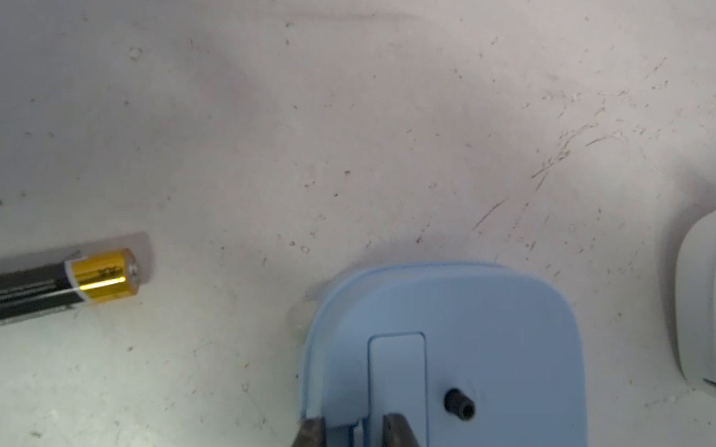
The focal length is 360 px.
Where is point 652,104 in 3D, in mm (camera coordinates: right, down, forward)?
(150, -56, 189)

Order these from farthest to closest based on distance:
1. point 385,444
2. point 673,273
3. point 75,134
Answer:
point 673,273, point 75,134, point 385,444

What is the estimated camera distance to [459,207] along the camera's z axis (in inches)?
6.02

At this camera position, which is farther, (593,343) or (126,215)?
(593,343)

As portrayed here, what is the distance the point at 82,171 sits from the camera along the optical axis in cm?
11.4

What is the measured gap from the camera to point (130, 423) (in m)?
0.114

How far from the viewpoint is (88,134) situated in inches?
4.53

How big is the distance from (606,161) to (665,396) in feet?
0.370

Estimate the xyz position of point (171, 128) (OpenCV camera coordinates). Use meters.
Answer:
(-0.063, -0.030, 0.122)

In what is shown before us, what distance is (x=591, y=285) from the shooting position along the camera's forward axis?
171 mm

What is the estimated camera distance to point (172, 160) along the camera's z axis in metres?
0.122

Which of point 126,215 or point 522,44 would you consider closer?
point 126,215

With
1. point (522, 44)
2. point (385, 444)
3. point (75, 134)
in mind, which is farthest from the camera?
point (522, 44)

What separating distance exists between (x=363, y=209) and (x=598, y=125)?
0.125 meters

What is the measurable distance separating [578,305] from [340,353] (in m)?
0.128

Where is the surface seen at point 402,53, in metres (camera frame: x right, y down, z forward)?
(0.018, -0.064, 0.149)

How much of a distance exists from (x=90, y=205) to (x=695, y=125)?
0.281 meters

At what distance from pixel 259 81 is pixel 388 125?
5.1cm

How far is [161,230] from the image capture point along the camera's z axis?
0.120 m

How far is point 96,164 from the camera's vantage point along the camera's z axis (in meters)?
0.115

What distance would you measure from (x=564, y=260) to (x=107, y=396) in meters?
0.185

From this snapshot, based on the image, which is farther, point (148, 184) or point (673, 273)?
point (673, 273)

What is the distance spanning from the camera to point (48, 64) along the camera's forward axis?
11.3 centimetres
